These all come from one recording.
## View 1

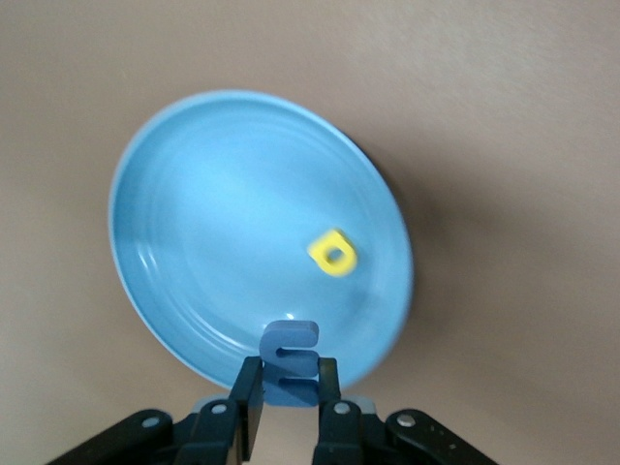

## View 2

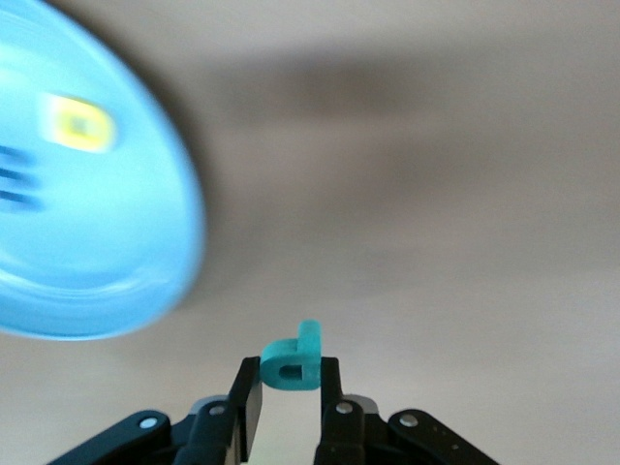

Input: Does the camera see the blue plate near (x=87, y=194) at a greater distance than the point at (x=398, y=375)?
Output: No.
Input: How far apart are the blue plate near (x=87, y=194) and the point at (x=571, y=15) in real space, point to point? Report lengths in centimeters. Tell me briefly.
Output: I get 25.0 cm.
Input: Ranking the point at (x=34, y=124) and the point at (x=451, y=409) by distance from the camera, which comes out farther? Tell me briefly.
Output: The point at (x=451, y=409) is more distant.
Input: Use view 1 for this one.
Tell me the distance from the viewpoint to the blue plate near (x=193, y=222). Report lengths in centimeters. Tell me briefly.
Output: Roughly 25.0 cm.
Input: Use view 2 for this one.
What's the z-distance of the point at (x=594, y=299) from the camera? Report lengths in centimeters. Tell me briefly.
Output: 24.6 cm.
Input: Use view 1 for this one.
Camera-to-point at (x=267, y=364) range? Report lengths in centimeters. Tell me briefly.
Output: It's roughly 14.4 cm from the lens.
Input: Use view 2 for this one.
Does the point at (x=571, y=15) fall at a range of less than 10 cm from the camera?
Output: No.
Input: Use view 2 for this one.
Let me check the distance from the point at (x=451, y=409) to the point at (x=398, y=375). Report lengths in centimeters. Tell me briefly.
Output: ~6.5 cm
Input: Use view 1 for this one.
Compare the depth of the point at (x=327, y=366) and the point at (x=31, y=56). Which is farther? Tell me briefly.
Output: The point at (x=31, y=56) lies farther out.
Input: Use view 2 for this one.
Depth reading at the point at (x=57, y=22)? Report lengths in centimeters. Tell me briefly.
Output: I'd estimate 14.9 cm.
